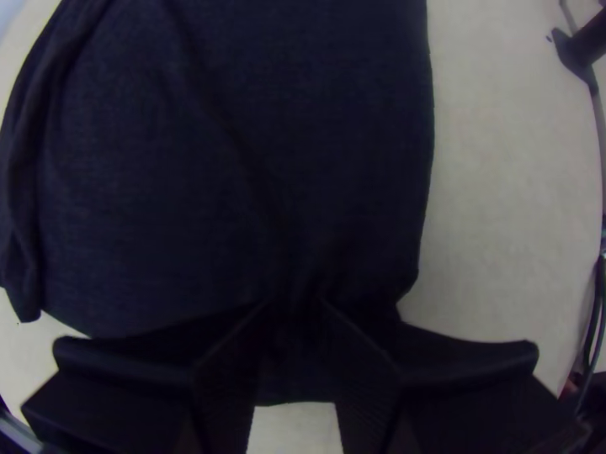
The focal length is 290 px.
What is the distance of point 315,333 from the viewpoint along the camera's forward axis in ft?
0.40

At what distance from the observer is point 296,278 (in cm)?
12.6

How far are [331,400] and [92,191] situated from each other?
0.589ft

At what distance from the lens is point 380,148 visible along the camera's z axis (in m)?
0.13

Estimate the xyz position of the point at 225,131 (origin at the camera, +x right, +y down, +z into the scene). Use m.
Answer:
(-0.039, -0.049, 0.138)

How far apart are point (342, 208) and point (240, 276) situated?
5.6cm

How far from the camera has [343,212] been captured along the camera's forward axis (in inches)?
5.04

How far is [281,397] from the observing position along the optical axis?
127 mm

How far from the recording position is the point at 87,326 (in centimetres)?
13.7

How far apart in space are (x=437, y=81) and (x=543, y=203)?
9.4 cm

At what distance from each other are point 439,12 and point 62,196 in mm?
278

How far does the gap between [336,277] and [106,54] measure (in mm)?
218

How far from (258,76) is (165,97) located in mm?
56

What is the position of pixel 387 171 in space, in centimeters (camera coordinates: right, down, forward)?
(3.9, -2.6, 12.9)

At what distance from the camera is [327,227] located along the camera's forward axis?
0.13m

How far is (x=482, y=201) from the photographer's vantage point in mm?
129

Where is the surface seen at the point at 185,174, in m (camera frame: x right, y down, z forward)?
(-0.060, -0.027, 0.138)

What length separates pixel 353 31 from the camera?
0.14 meters
